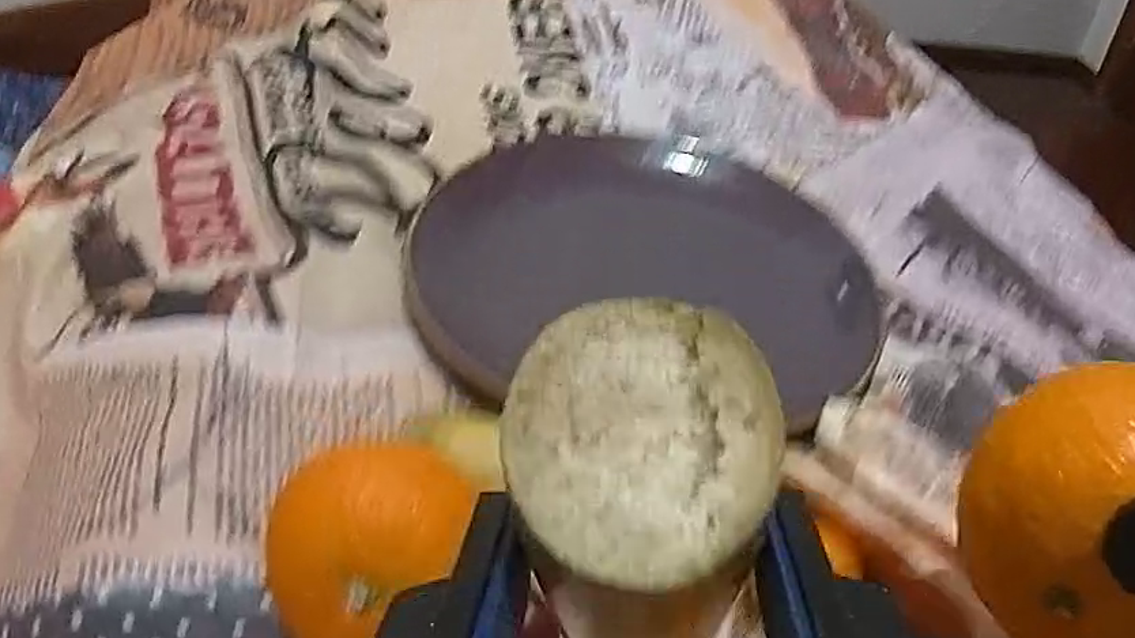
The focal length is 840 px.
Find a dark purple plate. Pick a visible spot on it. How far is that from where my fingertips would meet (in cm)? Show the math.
Where the fingertips would meet: pixel (646, 521), depth ≈ 13.1 cm
Dark purple plate: pixel (550, 227), depth ≈ 35.9 cm
Forward = object depth − fingertip depth = 35.9 − 13.1 = 22.8 cm
Right of the fingertips ≈ -4.2 cm
Down from the fingertips ≈ -6.8 cm
Total distance = √(forward² + right² + down²) = √(22.8² + (-4.2)² + (-6.8)²) = 24.2 cm
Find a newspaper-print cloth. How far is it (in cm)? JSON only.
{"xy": [59, 404], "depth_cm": 25.1}
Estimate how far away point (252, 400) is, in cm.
26.1
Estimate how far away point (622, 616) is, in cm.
9.7
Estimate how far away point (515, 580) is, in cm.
10.4
